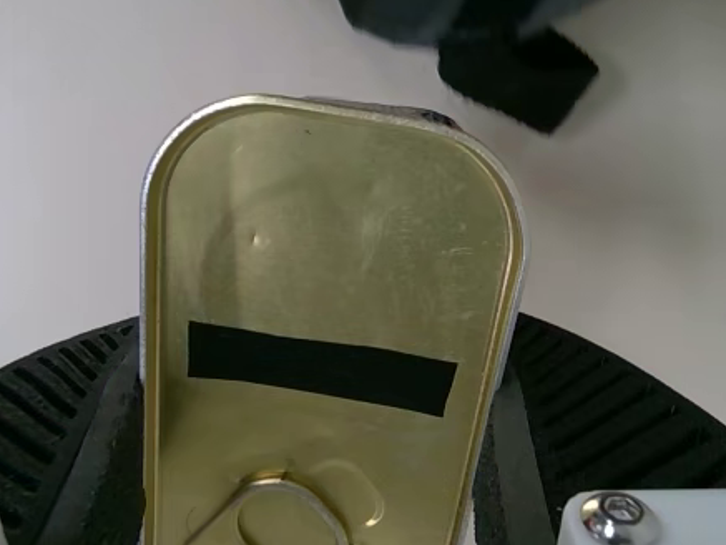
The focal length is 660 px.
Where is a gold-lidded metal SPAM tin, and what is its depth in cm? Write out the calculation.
Pixel: (329, 236)
Endpoints: (141, 370), (496, 394)
Size in the image = √((496 − 141)² + (394 − 370)²) = 356 px
True size ≈ 5.3 cm
Distance from the camera = focal length × true size / size in the image = 660 × 5.3 / 356 = 9.8 cm
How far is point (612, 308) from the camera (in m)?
0.225
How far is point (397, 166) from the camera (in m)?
0.089
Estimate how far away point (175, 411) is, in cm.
10.0
